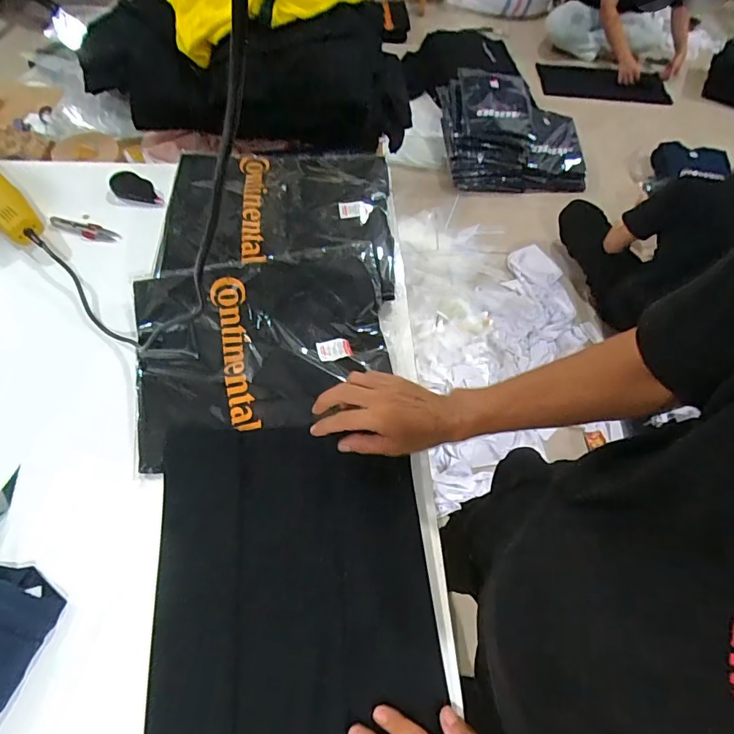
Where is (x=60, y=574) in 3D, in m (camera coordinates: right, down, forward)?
(-0.331, 0.224, 0.510)

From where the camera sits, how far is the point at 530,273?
1864mm

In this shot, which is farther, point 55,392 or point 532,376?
point 55,392

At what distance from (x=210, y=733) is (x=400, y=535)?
0.854 feet

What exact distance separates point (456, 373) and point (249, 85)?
3.595 feet

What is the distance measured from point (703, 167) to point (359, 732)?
2.544 metres

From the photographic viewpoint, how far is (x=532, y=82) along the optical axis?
2.373m

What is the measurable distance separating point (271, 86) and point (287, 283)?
0.544 meters

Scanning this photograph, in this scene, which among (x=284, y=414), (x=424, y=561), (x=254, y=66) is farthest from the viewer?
(x=254, y=66)

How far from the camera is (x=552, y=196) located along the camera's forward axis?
7.176 ft

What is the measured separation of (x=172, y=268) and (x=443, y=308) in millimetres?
1202

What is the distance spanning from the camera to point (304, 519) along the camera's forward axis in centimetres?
56.1

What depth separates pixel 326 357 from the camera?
63.8cm

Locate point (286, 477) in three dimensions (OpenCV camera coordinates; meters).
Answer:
(-0.098, 0.134, 0.575)

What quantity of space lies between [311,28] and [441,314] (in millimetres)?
1004

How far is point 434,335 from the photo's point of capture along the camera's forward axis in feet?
5.537

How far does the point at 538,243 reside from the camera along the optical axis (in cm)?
200.2

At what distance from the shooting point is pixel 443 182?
6.964ft

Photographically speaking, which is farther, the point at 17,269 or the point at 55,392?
the point at 17,269

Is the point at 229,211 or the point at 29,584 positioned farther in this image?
the point at 229,211

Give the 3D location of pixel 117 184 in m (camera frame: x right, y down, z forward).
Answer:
(-0.401, -0.294, 0.761)

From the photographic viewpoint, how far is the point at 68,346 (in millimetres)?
636

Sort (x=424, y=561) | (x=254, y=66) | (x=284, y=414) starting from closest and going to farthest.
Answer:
(x=424, y=561)
(x=284, y=414)
(x=254, y=66)
